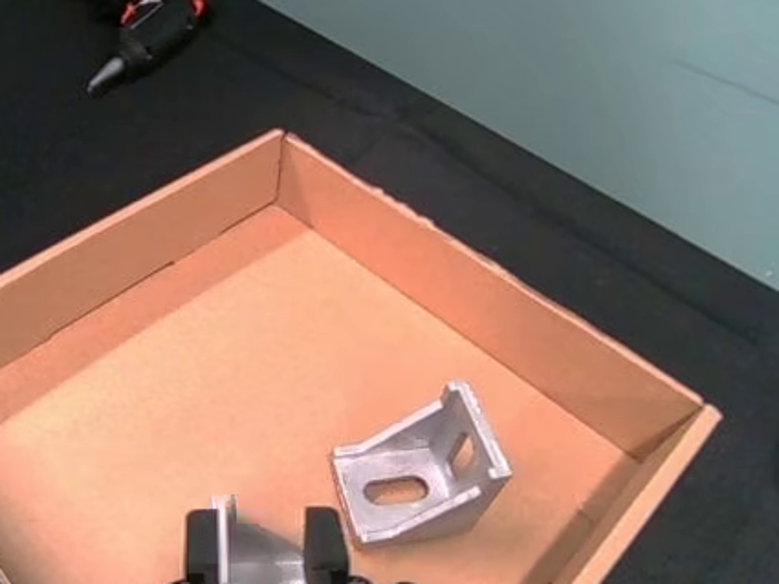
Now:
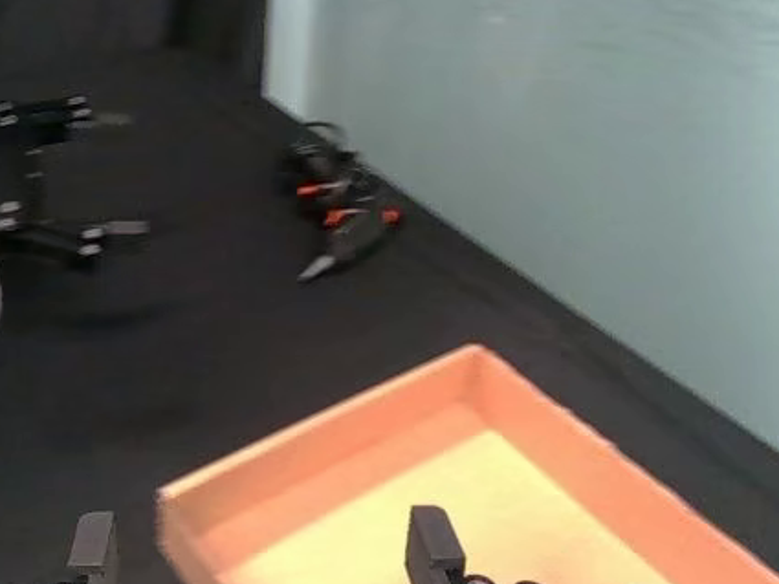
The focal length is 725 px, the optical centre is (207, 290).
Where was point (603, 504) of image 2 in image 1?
[432, 294]
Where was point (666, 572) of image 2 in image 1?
[503, 360]
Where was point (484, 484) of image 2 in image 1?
[297, 293]
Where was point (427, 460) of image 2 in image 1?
[229, 276]
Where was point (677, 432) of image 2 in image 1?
[522, 205]
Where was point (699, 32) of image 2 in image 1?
out of view
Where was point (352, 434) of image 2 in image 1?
[127, 258]
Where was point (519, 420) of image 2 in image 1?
[334, 212]
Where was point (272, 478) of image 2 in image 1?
[21, 325]
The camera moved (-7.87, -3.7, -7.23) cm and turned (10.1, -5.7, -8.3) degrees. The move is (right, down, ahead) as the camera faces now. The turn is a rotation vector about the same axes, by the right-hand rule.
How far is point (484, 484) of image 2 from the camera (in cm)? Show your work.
In image 1: (297, 293)
Lens distortion: small
Without the rotation = (297, 293) rotated by (-10.1, 5.7, 8.3) degrees = (363, 442)
Shift in x = 363 - 484 = -121 px
Pixels from centre = 363 - 207 = 156 px
Depth = (focal length · move right - pixels from centre · move ahead) / shift = (725 · (-7.87) - 156 · (-7.23)) / (-121) = (-5705.75 - (-1127.88)) / (-121) = -4577.87 / (-121) = 37.8 cm
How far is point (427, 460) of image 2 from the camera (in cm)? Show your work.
In image 1: (229, 276)
Lens distortion: small
Without the rotation = (229, 276) rotated by (-10.1, 5.7, 8.3) degrees = (295, 414)
Shift in x = 295 - 427 = -132 px
Pixels from centre = 295 - 207 = 88 px
Depth = (focal length · move right - pixels from centre · move ahead) / shift = (725 · (-7.87) - 88 · (-7.23)) / (-132) = (-5705.75 - (-636.24)) / (-132) = -5069.51 / (-132) = 38.4 cm
